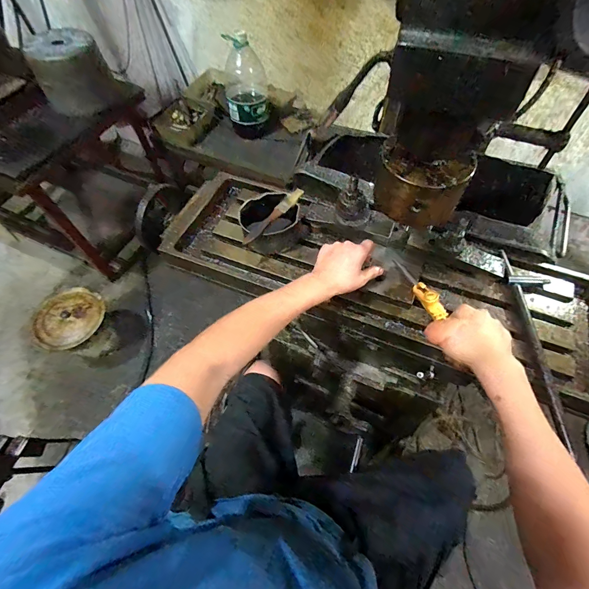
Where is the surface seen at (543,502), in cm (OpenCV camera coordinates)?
(23.1, 19.3, 29.7)

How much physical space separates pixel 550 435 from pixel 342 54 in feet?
5.43

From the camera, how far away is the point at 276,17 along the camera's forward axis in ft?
4.92

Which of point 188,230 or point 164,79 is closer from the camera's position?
point 188,230

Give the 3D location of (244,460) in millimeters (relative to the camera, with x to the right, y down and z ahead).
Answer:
(-97, 323, 638)

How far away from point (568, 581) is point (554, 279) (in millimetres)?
474

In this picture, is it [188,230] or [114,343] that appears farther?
[114,343]

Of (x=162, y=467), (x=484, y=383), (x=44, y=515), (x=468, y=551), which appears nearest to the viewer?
(x=44, y=515)

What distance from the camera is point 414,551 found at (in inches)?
19.94

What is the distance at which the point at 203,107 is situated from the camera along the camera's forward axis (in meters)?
1.60

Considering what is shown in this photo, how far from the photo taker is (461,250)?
0.55 m

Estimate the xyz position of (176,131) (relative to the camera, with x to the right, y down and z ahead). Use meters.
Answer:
(-0.527, -0.730, 1.497)

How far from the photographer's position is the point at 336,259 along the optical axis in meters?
0.49

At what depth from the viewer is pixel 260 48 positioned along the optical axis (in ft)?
5.31

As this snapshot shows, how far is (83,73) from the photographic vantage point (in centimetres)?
121.1

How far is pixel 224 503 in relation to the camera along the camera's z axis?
0.51 m

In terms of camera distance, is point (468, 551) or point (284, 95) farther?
point (284, 95)

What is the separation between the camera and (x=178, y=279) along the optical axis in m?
1.52

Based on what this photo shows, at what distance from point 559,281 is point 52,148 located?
1.68 metres

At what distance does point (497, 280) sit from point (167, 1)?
2040 millimetres

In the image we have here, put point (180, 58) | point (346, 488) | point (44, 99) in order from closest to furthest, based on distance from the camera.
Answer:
point (346, 488) → point (44, 99) → point (180, 58)

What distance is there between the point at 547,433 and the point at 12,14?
2862 millimetres

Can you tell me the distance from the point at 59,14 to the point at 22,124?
0.76m
